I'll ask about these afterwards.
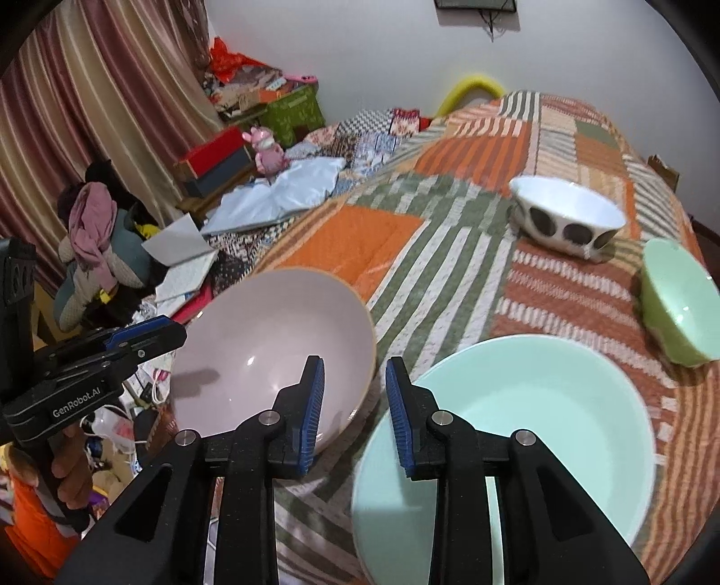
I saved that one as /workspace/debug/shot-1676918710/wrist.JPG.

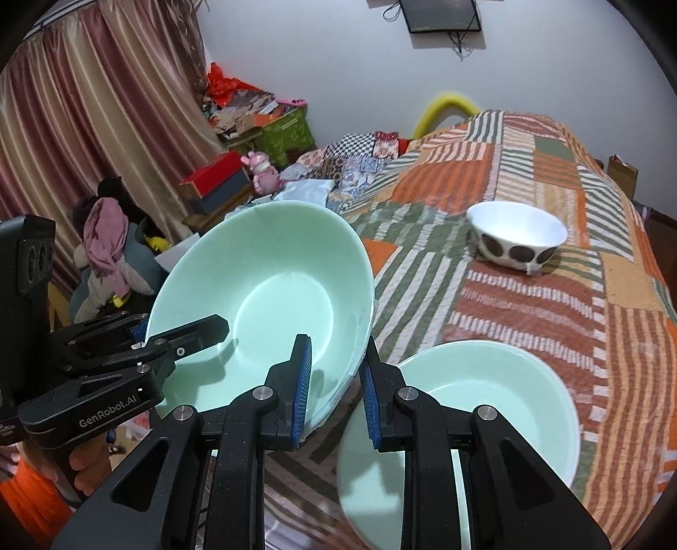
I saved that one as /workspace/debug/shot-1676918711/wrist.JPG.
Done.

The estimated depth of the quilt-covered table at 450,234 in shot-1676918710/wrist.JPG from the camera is 27.3 cm.
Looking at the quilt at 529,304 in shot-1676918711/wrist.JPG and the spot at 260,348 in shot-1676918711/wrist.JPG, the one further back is the quilt at 529,304 in shot-1676918711/wrist.JPG.
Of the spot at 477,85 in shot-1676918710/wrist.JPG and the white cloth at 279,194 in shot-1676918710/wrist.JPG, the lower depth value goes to the white cloth at 279,194 in shot-1676918710/wrist.JPG.
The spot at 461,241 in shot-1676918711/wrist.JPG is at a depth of 32.4 cm.
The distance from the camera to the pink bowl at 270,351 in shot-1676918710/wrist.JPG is 21.0 cm.
